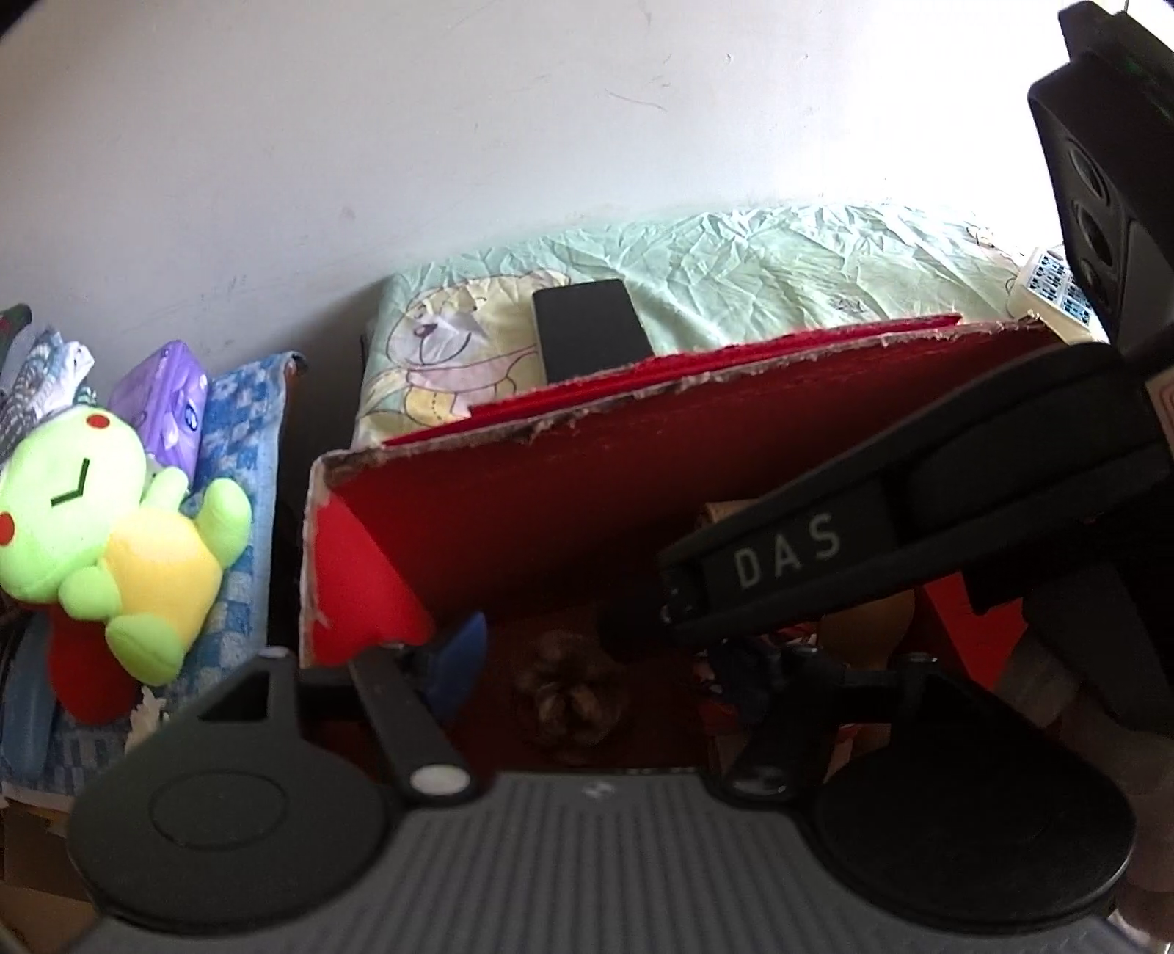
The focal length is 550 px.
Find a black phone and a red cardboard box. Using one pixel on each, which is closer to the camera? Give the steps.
Black phone: at (591, 331), depth ≈ 37.1 cm
Red cardboard box: at (514, 514), depth ≈ 18.5 cm
Compare the depths: 18.5 < 37.1
Closer to the camera: red cardboard box
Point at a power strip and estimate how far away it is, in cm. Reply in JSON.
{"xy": [1050, 283], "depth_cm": 37.4}
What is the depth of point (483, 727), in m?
0.214
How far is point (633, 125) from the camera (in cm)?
42.9
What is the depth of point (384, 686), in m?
0.083
